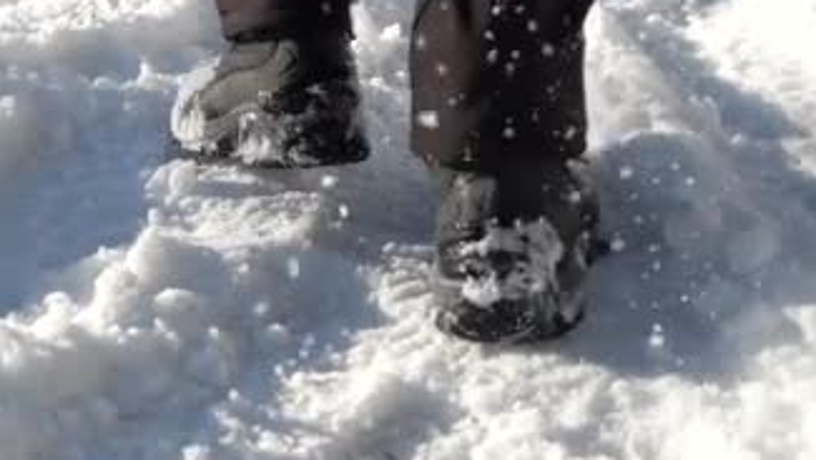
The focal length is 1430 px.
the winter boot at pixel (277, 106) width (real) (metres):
0.11
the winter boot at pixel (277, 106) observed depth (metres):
1.23
